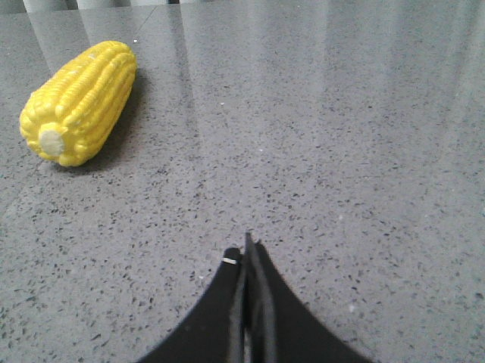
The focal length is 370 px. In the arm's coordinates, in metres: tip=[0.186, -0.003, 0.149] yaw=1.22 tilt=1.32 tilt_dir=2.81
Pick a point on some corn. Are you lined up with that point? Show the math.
Corn: at (70, 116)
Spot straight below the gripper: (260, 350)
Gap right in the image: about -0.102 m
Gap up in the image: about 0.119 m
Image right, in the arm's axes = (cos(yaw), sin(yaw)) = (cos(1.22), sin(1.22)) = (0.344, 0.939)
Image up, in the arm's axes = (-sin(yaw), cos(yaw)) = (-0.939, 0.344)
Move = gap right * image right + gap up * image up = -0.102 * (0.344, 0.939) + 0.119 * (-0.939, 0.344) = (-0.147, -0.055) m
New position = tip + move = (0.186, -0.003) + (-0.147, -0.055) = (0.039, -0.058) m
Distance to move = sqrt((-0.147)^2 + (-0.055)^2) = 0.157 m
Lined up (within 0.02 m)? 0.157 >= 0.02, so no
